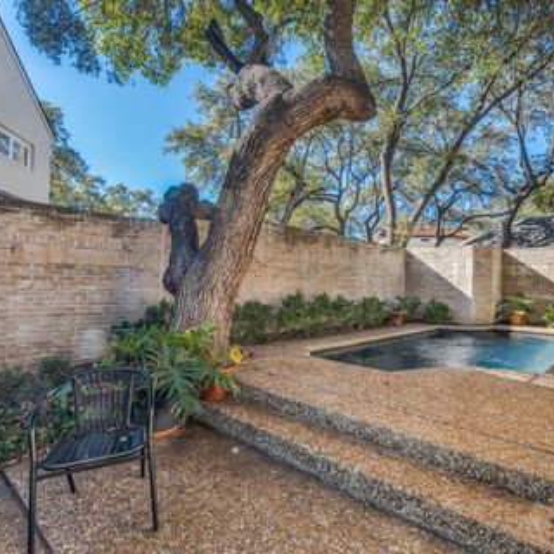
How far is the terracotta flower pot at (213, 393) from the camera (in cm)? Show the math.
Endpoints: (202, 392), (228, 394)
True size ≈ 26.5 cm
Size in the image = sqrt((228 - 202)^2 + (394 - 392)^2) = 26 px
Focal length ≈ 360 px
Distance from the camera = focal length * true size / size in the image = 360 * 26.5 / 26 = 366.9 cm
